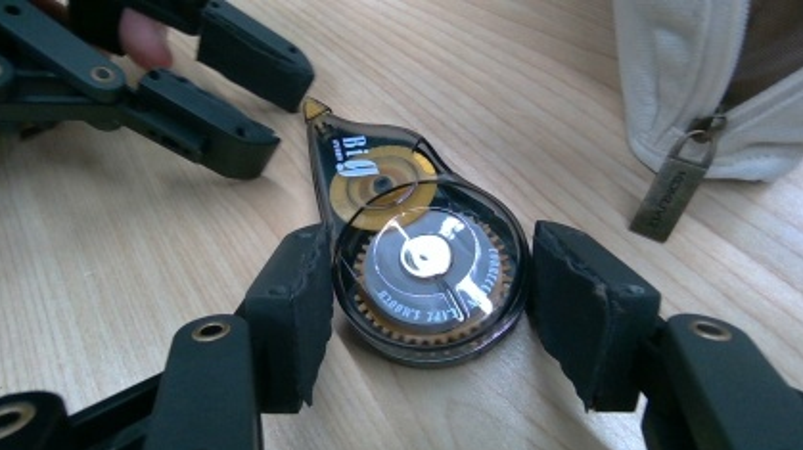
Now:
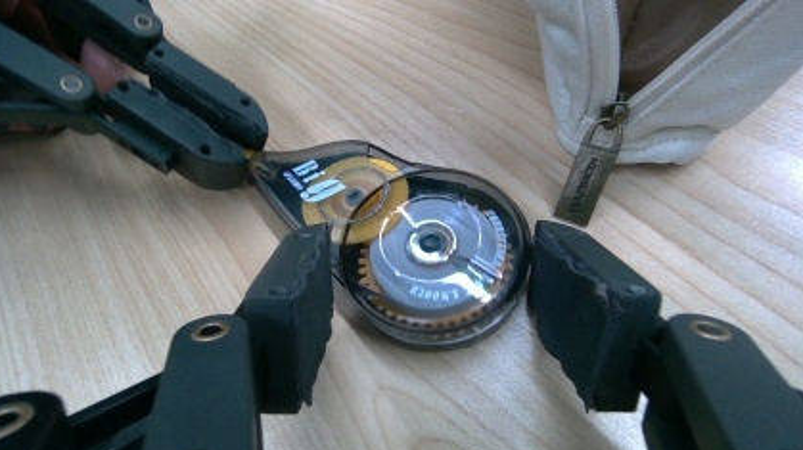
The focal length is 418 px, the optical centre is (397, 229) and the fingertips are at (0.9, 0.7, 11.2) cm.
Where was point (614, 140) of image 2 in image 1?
[705, 154]
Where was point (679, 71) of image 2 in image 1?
[796, 85]
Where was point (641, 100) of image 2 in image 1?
[742, 114]
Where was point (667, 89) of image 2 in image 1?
[776, 103]
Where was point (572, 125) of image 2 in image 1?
[653, 135]
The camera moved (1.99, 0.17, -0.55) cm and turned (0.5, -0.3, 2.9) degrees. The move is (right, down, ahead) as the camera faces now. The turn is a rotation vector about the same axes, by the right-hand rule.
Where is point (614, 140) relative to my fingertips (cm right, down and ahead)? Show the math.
Same point in image 1: (705, 154)
Lens distortion: small
Without the rotation = (705, 154) rotated by (-0.5, 0.3, -2.9) degrees = (704, 142)
Parallax in x = 704 − 614 = 90 px
Pixels from centre = 704 − 397 = 307 px
Depth = (focal length × move right − pixels from centre × move ahead) ÷ parallax = (418 × 1.99 − 307 × (-0.55)) ÷ 90 = (831.82 − (-168.85)) ÷ 90 = 1000.67 ÷ 90 = 11.1 cm
Right of the camera = (x − centre x) × depth ÷ focal length = (614 − 397) × 11.1 ÷ 418 = 5.8 cm
Down from the camera = (y − centre y) × depth ÷ focal length = (140 − 229) × 11.1 ÷ 418 = -2.4 cm
From the fingertips = (right, down, depth) − fingertips = (5.8, -2.4, 11.1) − (0.9, 0.7, 11.2) = (4.9, -3.1, -0.1) cm
Between the fingers? no
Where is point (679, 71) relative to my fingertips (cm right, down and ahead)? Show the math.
Same point in image 1: (796, 85)
Lens distortion: small
Without the rotation = (796, 85) rotated by (-0.5, 0.3, -2.9) degrees = (791, 68)
Parallax in x = 791 − 679 = 112 px
Pixels from centre = 791 − 397 = 394 px
Depth = (focal length × move right − pixels from centre × move ahead) ÷ parallax = (418 × 1.99 − 394 × (-0.55)) ÷ 112 = (831.82 − (-216.7)) ÷ 112 = 1048.52 ÷ 112 = 9.4 cm
Right of the camera = (x − centre x) × depth ÷ focal length = (679 − 397) × 9.4 ÷ 418 = 6.3 cm
Down from the camera = (y − centre y) × depth ÷ focal length = (71 − 229) × 9.4 ÷ 418 = -3.6 cm
From the fingertips = (right, down, depth) − fingertips = (6.3, -3.6, 9.4) − (0.9, 0.7, 11.2) = (5.4, -4.3, -1.8) cm
Between the fingers? no
